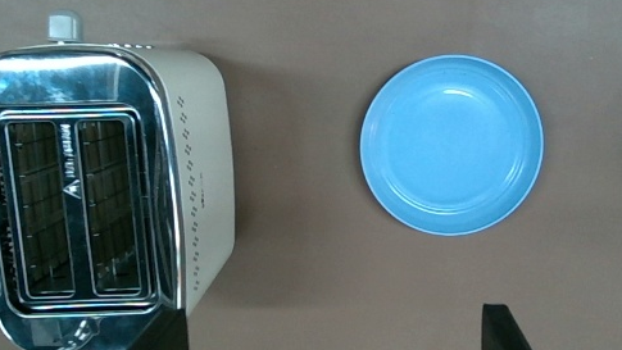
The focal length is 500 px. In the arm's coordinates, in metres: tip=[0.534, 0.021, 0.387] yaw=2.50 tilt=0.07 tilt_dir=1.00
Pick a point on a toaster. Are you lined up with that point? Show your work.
Toaster: at (101, 142)
Going straight down, the gripper lands at: (358, 130)
Offset right in the picture ≈ -0.201 m
Offset up in the picture ≈ 0.020 m, after correcting for the viewing angle (in raw pixels, the point is below the landing spot)
Picture right, in the arm's axes = (cos(yaw), sin(yaw)) = (cos(2.50), sin(2.50)) = (-0.801, 0.598)
Picture up, in the arm's axes = (-sin(yaw), cos(yaw)) = (-0.598, -0.801)
Move = offset right * picture right + offset up * picture up = -0.201 * (-0.801, 0.598) + 0.020 * (-0.598, -0.801) = (0.149, -0.136) m
Goal = tip + move = (0.534, 0.021) + (0.149, -0.136) = (0.683, -0.115) m
Length of the move = sqrt(0.149^2 + (-0.136)^2) = 0.202 m
Lined up (within 0.02 m)? 0.202 >= 0.02, so no
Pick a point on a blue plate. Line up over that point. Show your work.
Blue plate: at (452, 127)
Going straight down, the gripper lands at: (358, 130)
Offset right in the picture ≈ 0.103 m
Offset up in the picture ≈ 0.002 m
Picture right, in the arm's axes = (cos(yaw), sin(yaw)) = (cos(2.50), sin(2.50)) = (-0.801, 0.598)
Picture up, in the arm's axes = (-sin(yaw), cos(yaw)) = (-0.598, -0.801)
Move = offset right * picture right + offset up * picture up = 0.103 * (-0.801, 0.598) + 0.002 * (-0.598, -0.801) = (-0.084, 0.060) m
Goal = tip + move = (0.534, 0.021) + (-0.084, 0.060) = (0.450, 0.081) m
Length of the move = sqrt((-0.084)^2 + 0.060^2) = 0.103 m
Lined up to begin with (within 0.02 m)? 0.103 >= 0.02, so no
